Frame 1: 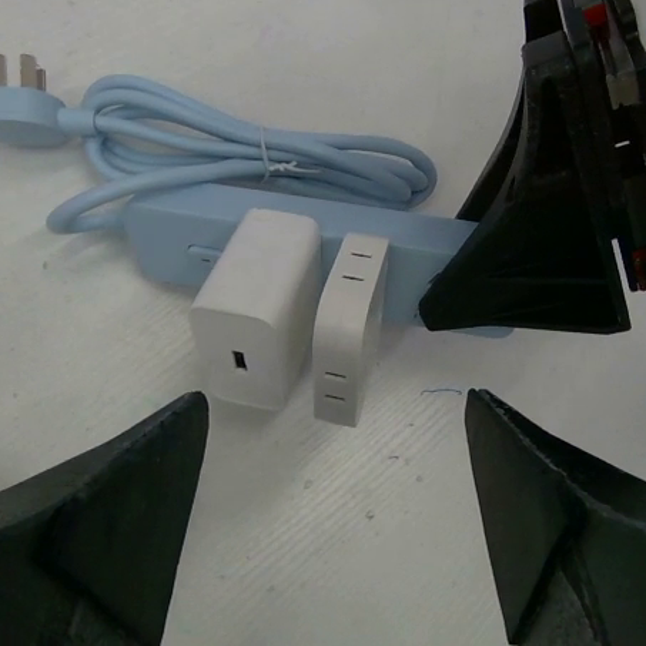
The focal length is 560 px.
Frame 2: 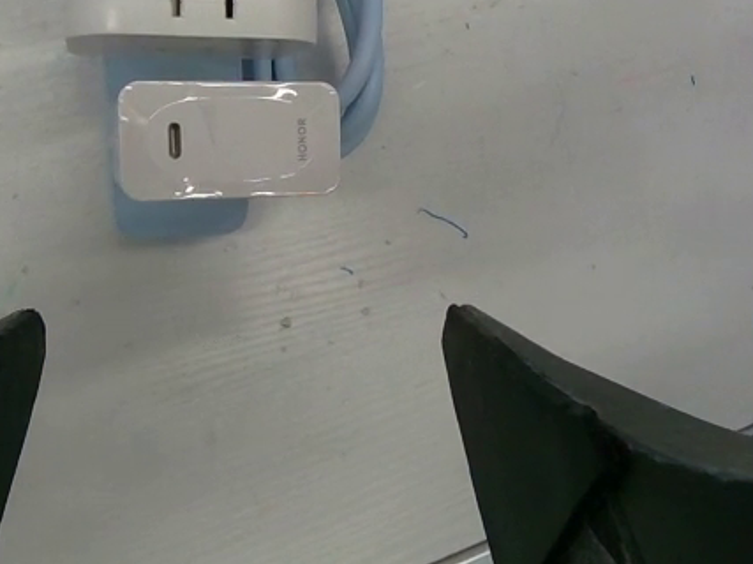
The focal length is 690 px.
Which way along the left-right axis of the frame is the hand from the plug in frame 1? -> right
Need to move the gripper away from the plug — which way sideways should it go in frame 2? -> right
